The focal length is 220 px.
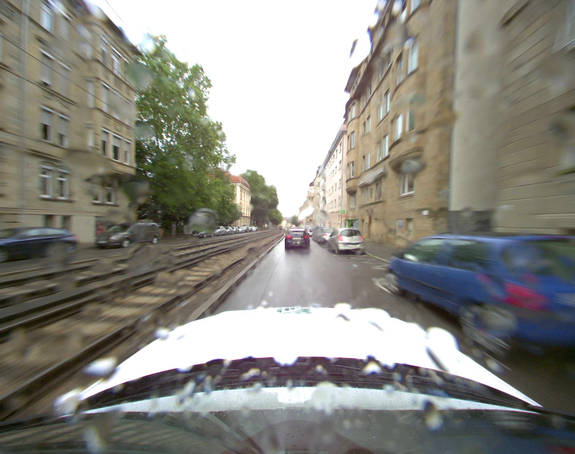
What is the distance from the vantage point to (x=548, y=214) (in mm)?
5706

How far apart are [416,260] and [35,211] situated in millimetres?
20677

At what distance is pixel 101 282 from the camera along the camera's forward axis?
581cm

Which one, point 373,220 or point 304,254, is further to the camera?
point 373,220

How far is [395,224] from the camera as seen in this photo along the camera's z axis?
46.9 feet

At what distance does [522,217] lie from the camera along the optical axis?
6.33 meters

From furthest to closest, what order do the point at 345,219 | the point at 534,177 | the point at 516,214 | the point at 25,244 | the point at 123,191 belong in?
the point at 345,219 > the point at 123,191 > the point at 25,244 > the point at 516,214 > the point at 534,177

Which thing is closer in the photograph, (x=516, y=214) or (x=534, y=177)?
(x=534, y=177)

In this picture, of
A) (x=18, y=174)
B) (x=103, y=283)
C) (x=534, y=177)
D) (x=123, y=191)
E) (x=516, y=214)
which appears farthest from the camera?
(x=123, y=191)

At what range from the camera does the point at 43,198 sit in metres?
13.7

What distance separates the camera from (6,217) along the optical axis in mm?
12075

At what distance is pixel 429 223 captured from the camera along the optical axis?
10723 millimetres

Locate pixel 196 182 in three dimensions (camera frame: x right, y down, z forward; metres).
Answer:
(-14.65, -6.64, 33.30)

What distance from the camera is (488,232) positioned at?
113 inches

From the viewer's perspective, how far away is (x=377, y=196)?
18180 millimetres

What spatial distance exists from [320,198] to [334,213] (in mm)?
21706

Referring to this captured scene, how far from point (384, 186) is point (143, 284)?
15911 millimetres

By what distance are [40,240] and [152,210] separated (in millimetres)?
16622

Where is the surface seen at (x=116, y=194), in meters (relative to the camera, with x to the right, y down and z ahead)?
(-15.95, -2.81, 19.59)

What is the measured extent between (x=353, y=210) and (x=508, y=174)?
709 inches

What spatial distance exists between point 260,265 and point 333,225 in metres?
30.5

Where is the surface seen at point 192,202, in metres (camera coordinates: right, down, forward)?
(-11.17, -2.56, 24.18)
